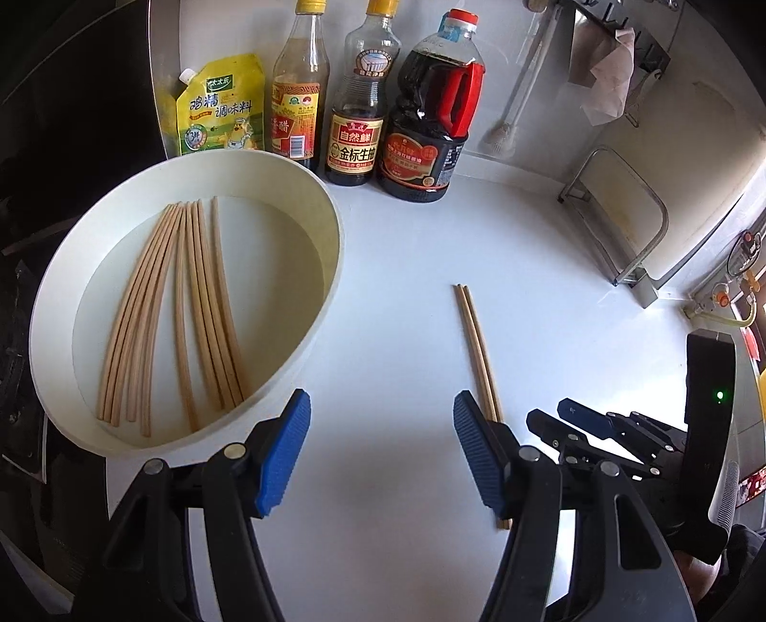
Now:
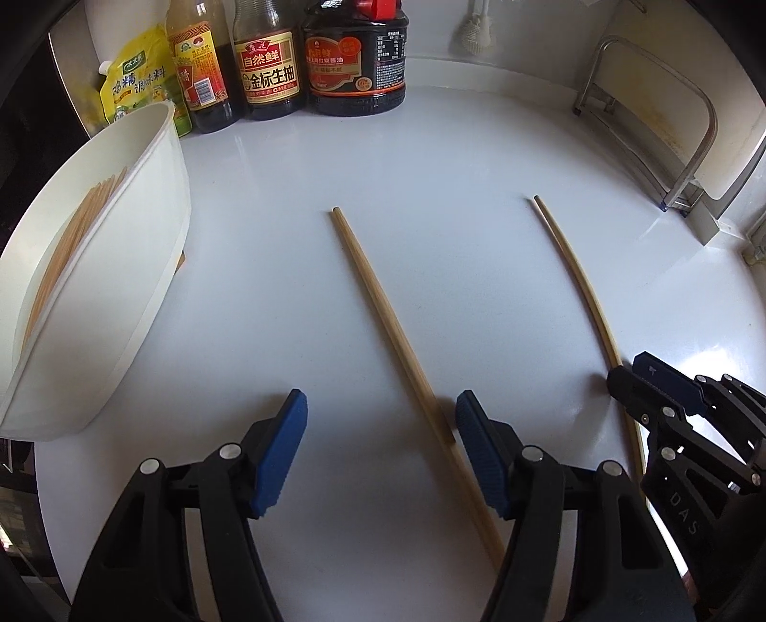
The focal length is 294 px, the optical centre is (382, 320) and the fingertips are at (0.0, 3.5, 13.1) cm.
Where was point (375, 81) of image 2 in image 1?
[436, 181]
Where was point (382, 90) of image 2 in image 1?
[438, 187]
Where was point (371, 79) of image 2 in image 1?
[434, 179]
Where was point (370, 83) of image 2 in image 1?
[433, 181]
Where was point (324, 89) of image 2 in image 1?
[397, 177]
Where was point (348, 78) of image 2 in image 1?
[419, 175]
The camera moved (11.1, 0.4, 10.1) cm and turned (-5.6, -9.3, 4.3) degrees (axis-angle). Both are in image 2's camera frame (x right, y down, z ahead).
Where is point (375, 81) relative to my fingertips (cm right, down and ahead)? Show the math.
In image 1: (436, 181)
Lens distortion: too large to triangulate
Depth by eye: about 20.3 cm
Right of the camera: about -0.7 cm
Down from the camera: about -21.8 cm
Offset = (right, down, depth) - fingertips = (-0.7, -21.8, 20.3) - (0.0, 3.5, 13.1) = (-0.7, -25.3, 7.2) cm
Between the fingers? no
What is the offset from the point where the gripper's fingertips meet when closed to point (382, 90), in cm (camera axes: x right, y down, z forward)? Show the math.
In image 1: (438, 187)
Lens distortion: too large to triangulate
Depth by eye: about 21.5 cm
Right of the camera: about 0.0 cm
Down from the camera: about -21.7 cm
Offset = (right, down, depth) - fingertips = (0.0, -21.7, 21.5) - (0.0, 3.5, 13.1) = (0.0, -25.2, 8.4) cm
Between the fingers? no
